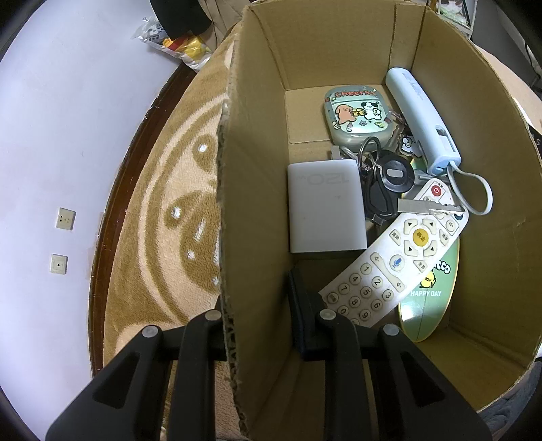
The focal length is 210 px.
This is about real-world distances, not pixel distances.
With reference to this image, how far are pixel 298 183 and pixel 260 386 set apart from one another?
0.388ft

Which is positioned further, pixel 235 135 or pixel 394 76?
pixel 394 76

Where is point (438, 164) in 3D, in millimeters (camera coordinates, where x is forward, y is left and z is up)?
(103, -117, 39)

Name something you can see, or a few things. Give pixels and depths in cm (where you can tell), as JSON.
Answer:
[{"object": "pale blue power bank", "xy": [423, 122], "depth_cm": 11.1}, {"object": "white charger", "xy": [325, 207], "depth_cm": 12.8}, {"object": "white remote", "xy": [396, 258], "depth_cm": 11.0}, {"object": "snack bag", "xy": [176, 44]}, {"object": "green disc", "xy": [430, 299], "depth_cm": 10.8}, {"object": "open cardboard box", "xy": [230, 210], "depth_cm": 6.2}]

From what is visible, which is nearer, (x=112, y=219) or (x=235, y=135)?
(x=235, y=135)

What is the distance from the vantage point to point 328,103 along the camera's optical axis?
144 millimetres

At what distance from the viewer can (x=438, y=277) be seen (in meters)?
0.109

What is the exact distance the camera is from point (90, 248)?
0.707 m

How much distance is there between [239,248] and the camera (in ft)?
0.217

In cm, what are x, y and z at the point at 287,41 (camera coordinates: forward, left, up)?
(11.9, -1.5, 14.2)

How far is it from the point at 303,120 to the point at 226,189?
142 millimetres

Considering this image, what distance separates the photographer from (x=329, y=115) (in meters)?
0.143

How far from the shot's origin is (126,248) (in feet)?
0.724

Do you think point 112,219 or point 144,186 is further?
point 112,219

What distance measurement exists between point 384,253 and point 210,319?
0.105 m

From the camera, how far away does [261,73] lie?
101mm

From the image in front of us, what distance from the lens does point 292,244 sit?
0.130 meters

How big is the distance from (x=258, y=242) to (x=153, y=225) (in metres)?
0.181
